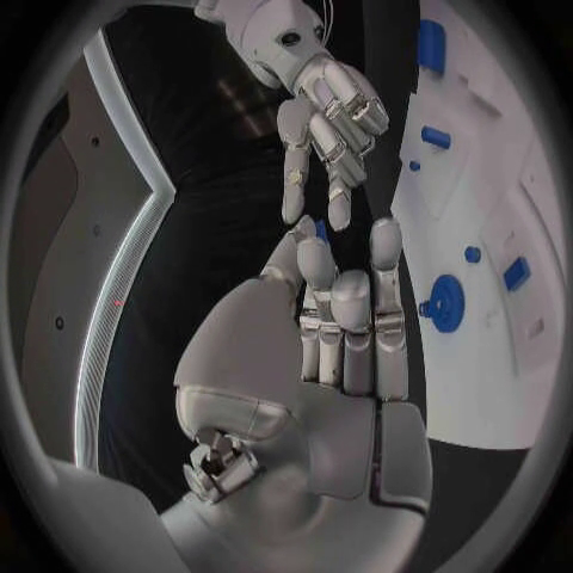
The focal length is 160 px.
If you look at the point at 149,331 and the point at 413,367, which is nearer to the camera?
the point at 413,367

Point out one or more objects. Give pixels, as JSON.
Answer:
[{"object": "board", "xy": [500, 394]}]

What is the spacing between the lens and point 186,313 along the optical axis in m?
0.75

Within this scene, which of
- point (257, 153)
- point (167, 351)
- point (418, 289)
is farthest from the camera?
point (257, 153)

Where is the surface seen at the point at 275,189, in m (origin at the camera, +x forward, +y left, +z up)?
(0.905, 0.084, 0.476)

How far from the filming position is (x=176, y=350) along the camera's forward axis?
680 millimetres

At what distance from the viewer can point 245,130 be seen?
0.80 metres

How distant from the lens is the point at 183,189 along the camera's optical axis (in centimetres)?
118.9

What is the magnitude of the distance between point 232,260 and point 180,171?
3.118 ft

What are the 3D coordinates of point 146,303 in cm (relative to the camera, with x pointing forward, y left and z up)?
(83.6, 97.3, -9.3)

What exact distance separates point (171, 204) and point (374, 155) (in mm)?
1551

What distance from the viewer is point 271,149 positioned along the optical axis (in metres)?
0.89

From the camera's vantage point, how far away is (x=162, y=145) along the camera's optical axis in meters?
0.84

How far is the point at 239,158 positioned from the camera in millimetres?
951

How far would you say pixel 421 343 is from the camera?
220 mm

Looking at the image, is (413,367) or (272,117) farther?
(272,117)

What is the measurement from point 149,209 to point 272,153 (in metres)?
1.05

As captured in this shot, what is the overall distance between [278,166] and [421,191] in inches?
38.95
